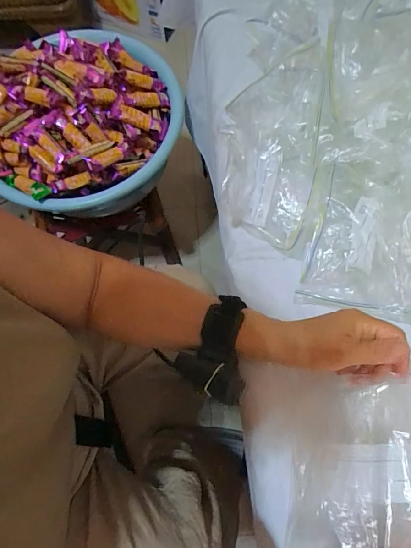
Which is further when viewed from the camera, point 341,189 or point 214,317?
point 341,189

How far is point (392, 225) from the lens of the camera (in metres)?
0.365

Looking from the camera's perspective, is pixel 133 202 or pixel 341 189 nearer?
pixel 341 189

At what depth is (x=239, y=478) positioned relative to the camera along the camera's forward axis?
642 millimetres

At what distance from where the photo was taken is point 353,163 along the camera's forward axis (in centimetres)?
38.9

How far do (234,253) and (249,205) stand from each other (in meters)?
0.059

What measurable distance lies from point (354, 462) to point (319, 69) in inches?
16.45

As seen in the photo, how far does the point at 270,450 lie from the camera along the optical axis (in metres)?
0.343

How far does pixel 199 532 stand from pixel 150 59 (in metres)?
0.736

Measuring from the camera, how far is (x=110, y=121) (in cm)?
61.7

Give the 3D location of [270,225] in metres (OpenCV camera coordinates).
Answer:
(0.076, -0.054, 0.411)

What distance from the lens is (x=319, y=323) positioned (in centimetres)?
31.3

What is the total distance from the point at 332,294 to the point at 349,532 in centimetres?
22.2

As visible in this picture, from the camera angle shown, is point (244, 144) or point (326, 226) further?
point (244, 144)

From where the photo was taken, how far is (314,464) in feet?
0.919

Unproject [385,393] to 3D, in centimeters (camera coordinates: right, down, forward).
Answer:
(18.4, 12.3, 34.1)

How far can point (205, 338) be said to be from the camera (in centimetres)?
34.7

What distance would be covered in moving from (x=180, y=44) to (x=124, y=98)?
720mm

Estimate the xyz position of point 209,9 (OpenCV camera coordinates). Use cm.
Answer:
(1.0, -40.7, 59.0)

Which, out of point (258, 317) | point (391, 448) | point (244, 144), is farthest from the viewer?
point (244, 144)

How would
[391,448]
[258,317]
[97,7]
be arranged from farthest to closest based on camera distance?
[97,7], [258,317], [391,448]

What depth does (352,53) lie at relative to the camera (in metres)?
0.406

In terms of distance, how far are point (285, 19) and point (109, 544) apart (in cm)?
64.5
